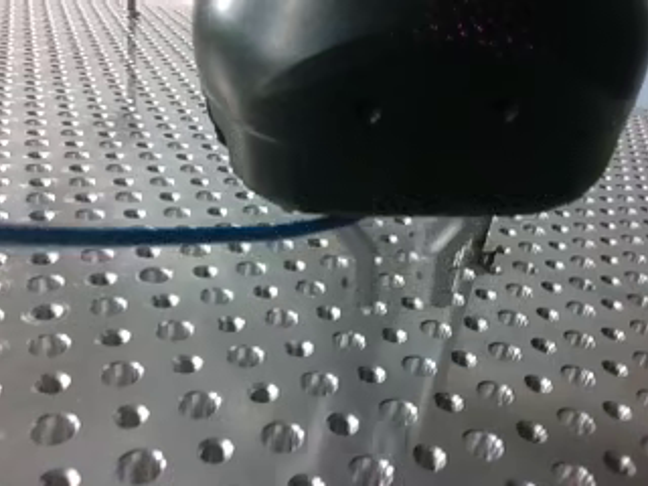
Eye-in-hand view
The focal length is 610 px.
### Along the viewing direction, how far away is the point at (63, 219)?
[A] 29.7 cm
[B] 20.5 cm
[B] 20.5 cm

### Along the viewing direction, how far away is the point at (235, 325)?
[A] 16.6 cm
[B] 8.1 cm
[A] 16.6 cm

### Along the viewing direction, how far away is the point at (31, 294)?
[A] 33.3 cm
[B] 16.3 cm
[B] 16.3 cm

